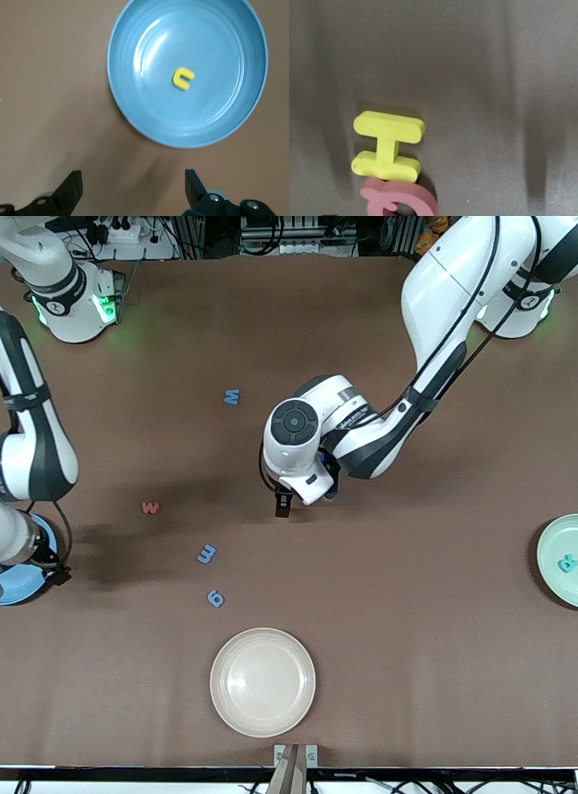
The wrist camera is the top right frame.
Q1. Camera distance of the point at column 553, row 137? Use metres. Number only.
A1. 0.153

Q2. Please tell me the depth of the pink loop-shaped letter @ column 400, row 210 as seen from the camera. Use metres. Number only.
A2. 0.172

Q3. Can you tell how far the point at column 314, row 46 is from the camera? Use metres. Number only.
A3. 0.164

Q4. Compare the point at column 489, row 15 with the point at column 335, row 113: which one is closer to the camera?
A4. point at column 489, row 15

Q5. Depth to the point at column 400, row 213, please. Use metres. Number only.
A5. 0.172

